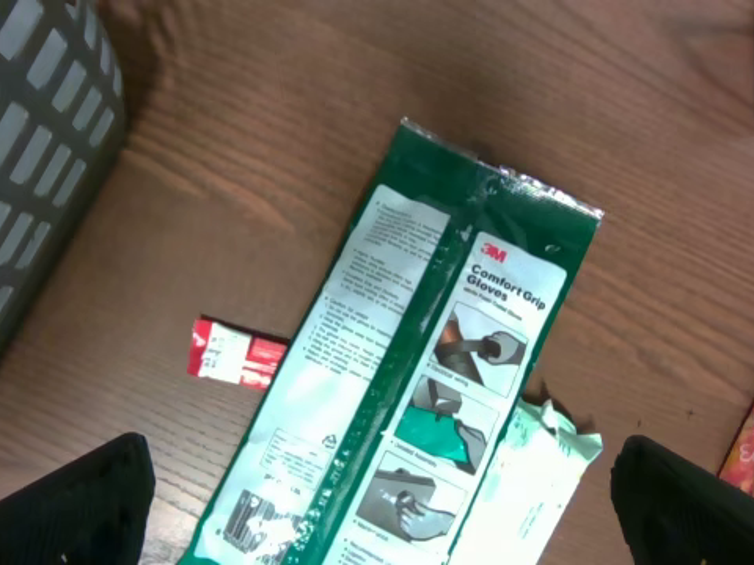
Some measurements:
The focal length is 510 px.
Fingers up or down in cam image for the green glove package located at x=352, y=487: Down
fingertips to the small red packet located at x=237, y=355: 225 millimeters
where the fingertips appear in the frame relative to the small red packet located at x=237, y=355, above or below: Below
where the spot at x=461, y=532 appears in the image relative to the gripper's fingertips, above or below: Below
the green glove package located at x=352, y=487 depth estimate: 283 millimeters
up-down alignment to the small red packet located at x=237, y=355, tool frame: Down 100 millimeters
